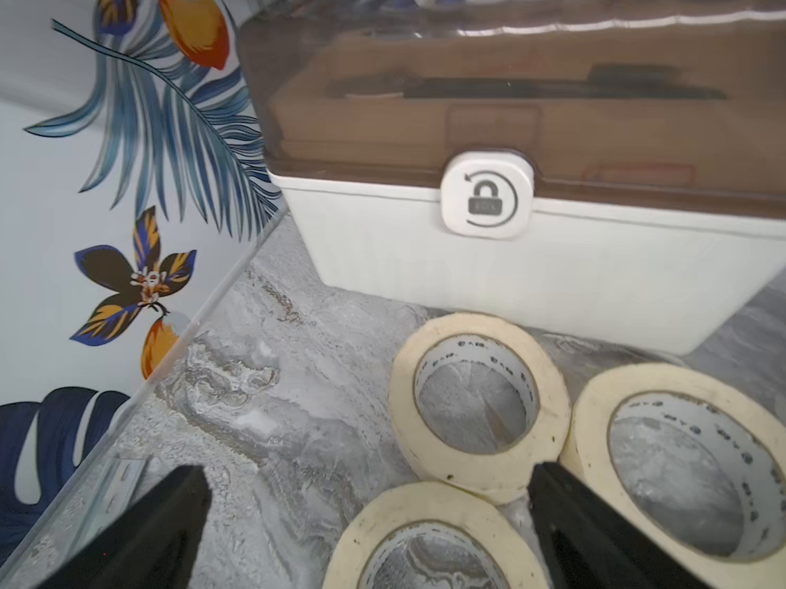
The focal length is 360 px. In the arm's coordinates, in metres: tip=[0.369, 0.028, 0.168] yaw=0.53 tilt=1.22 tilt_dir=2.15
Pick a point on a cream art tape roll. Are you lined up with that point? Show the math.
Cream art tape roll: at (459, 336)
Where the gripper would land if it went straight down: (402, 570)
Offset right in the picture: about 0.053 m
Offset up in the picture: about 0.126 m
Picture right, in the arm's axes = (cos(yaw), sin(yaw)) = (cos(0.53), sin(0.53)) = (0.863, 0.506)
Picture up, in the arm's axes = (-sin(yaw), cos(yaw)) = (-0.506, 0.863)
Move = offset right * picture right + offset up * picture up = 0.053 * (0.863, 0.506) + 0.126 * (-0.506, 0.863) = (-0.018, 0.136) m
Target = tip + move = (0.369, 0.028) + (-0.018, 0.136) = (0.351, 0.164) m
Length of the move = sqrt((-0.018)^2 + 0.136^2) = 0.137 m
Lined up (within 0.02 m)? 0.137 >= 0.02, so no
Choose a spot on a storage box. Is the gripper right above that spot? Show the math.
Storage box: at (688, 120)
Where the gripper would land if it went straight down: (402, 570)
Offset right in the picture: about 0.149 m
Offset up in the picture: about 0.131 m
Picture right, in the arm's axes = (cos(yaw), sin(yaw)) = (cos(0.53), sin(0.53)) = (0.863, 0.506)
Picture up, in the arm's axes = (-sin(yaw), cos(yaw)) = (-0.506, 0.863)
Move = offset right * picture right + offset up * picture up = 0.149 * (0.863, 0.506) + 0.131 * (-0.506, 0.863) = (0.062, 0.188) m
Target = tip + move = (0.369, 0.028) + (0.062, 0.188) = (0.431, 0.216) m
Length of the move = sqrt(0.062^2 + 0.188^2) = 0.198 m
Lined up (within 0.02 m)? 0.198 >= 0.02, so no
